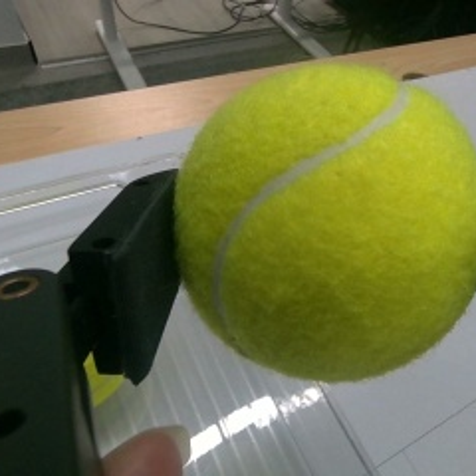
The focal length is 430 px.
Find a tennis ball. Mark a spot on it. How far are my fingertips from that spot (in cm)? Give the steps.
Where the fingertips would meet: at (316, 219), depth ≈ 10.8 cm
Tennis ball: at (330, 193), depth ≈ 7.6 cm
Ahead = object depth - fingertip depth = 7.6 - 10.8 = -3.2 cm
Right of the fingertips ≈ 0.1 cm
Down from the fingertips ≈ -0.3 cm
Distance = √(ahead² + right² + down²) = √((-3.2)² + 0.1² + (-0.3)²) = 3.2 cm
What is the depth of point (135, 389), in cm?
22.8
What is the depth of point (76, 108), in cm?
40.5
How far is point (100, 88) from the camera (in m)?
1.547
